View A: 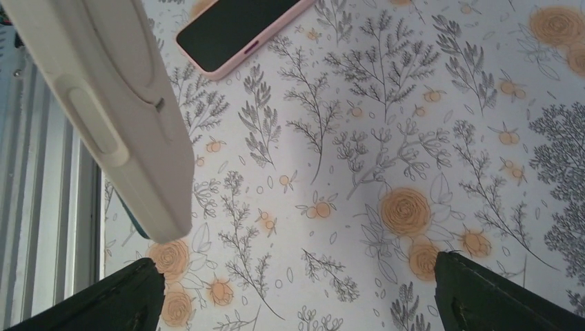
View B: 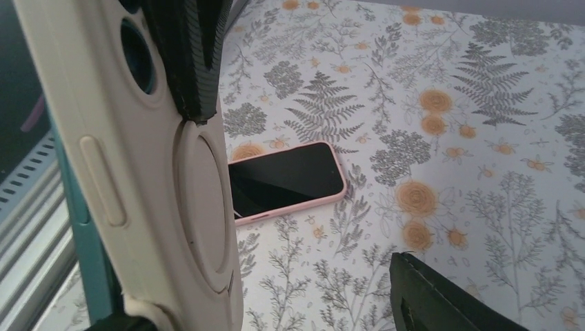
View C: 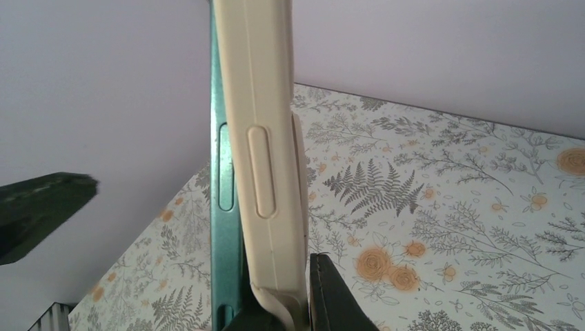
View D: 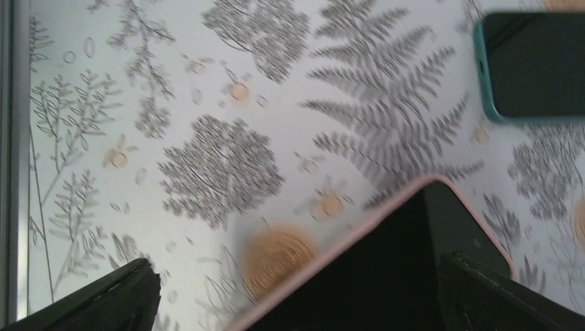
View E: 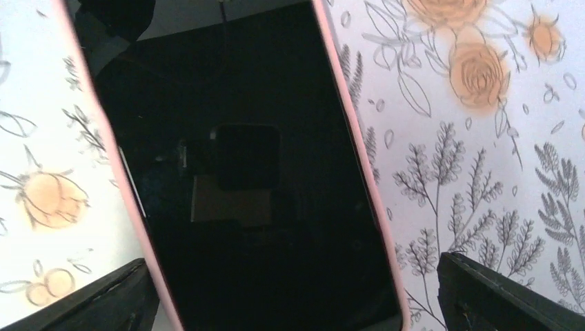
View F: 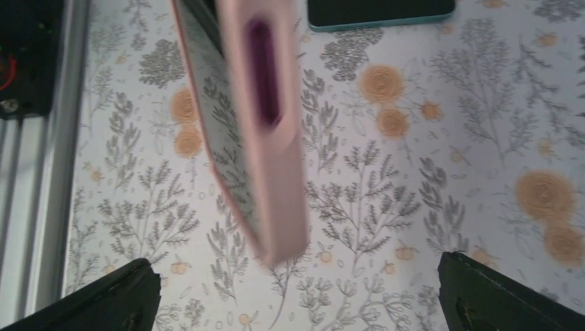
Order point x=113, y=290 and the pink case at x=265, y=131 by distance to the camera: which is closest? the pink case at x=265, y=131
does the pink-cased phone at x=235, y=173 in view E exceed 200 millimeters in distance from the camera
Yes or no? no
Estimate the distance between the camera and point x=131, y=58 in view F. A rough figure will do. 326 millimeters
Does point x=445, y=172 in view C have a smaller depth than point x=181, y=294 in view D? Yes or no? no
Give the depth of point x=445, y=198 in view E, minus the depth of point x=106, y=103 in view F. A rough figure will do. -197 millimeters
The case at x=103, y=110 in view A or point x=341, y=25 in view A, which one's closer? the case at x=103, y=110 in view A
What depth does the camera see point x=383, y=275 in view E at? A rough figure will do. 113 millimeters
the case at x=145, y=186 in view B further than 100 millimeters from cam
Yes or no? no
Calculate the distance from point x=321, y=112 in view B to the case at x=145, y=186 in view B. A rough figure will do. 340 millimeters
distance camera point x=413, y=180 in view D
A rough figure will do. 167 millimeters
